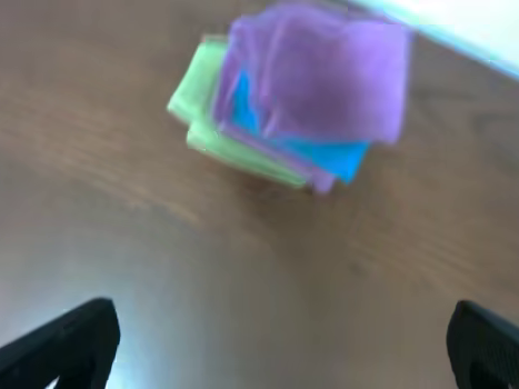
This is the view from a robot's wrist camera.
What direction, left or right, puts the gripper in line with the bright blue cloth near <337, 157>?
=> Right.
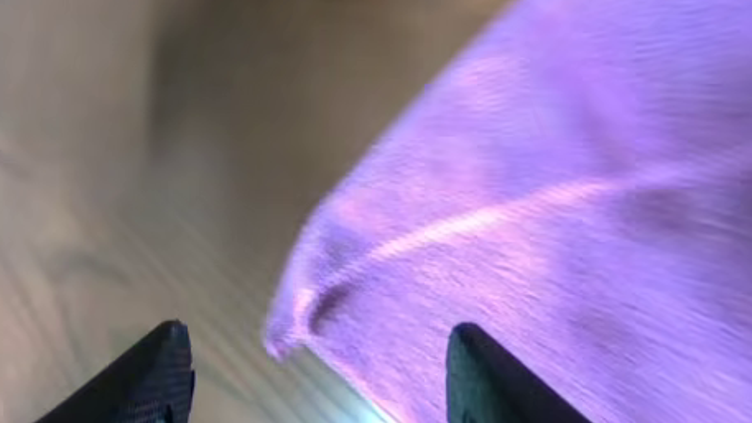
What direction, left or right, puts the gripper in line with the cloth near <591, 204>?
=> Right.
